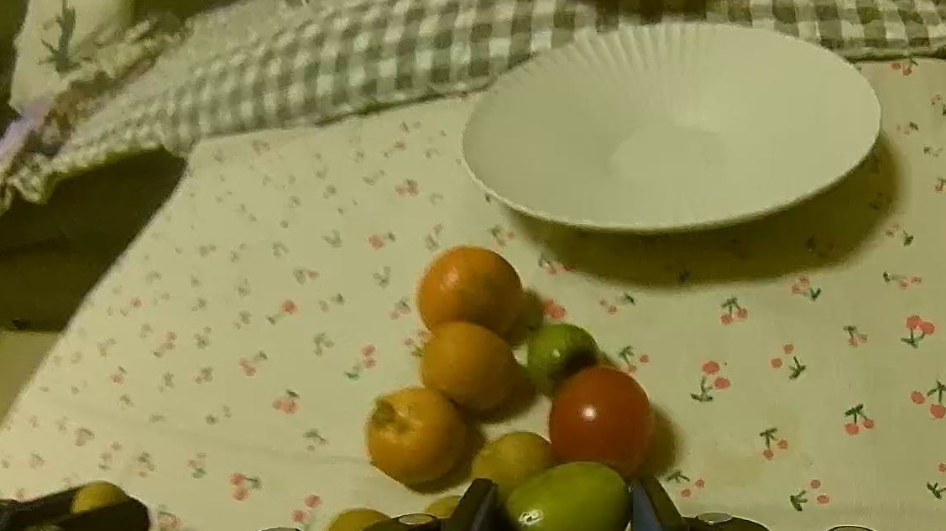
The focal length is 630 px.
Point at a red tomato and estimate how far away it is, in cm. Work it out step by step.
Location: (600, 420)
Edge pixels: (551, 405), (655, 430)
Apparent span = √((655 − 551)² + (430 − 405)²) = 107 px
Physical span ≈ 3.3 cm
Distance from the camera = focal length × physical span ÷ apparent span = 630 × 3.3 ÷ 107 = 19.4 cm
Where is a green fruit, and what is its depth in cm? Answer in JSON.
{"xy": [567, 517], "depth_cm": 12.7}
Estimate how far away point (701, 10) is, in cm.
37.6
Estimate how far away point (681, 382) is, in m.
0.224
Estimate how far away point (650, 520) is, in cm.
11.4
